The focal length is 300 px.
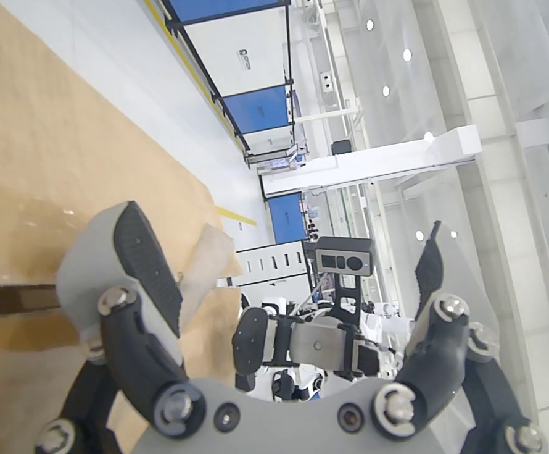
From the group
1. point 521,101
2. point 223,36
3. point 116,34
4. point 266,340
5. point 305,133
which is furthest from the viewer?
point 305,133

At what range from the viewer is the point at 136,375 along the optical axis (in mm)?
70

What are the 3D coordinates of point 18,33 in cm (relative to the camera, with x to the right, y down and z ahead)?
(-10.8, -8.0, 11.7)

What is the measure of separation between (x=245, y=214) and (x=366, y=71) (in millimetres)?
4416

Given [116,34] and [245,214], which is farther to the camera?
[245,214]

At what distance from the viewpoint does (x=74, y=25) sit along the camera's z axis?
1346mm

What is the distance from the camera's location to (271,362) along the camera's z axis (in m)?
0.293

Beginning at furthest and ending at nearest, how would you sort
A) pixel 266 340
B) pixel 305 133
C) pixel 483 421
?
pixel 305 133 > pixel 266 340 > pixel 483 421

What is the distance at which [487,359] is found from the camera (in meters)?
0.075

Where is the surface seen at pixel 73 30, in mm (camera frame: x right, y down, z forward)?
(-954, -923, 1332)

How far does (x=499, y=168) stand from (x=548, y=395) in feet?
12.108

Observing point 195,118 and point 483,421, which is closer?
point 483,421

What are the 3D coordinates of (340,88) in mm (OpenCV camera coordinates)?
(1496, -3158, 6468)

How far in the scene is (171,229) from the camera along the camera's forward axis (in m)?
0.209

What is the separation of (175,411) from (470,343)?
7.5 centimetres

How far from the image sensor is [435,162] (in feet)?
17.274

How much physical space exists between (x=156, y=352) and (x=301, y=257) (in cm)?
307.8

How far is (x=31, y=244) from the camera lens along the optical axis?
89 mm

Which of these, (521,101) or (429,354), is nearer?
(429,354)

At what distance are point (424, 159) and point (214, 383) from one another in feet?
19.990

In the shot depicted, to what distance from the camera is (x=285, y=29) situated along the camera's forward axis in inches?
112.34

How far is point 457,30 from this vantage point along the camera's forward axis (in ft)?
14.270

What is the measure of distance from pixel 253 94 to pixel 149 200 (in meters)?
4.187
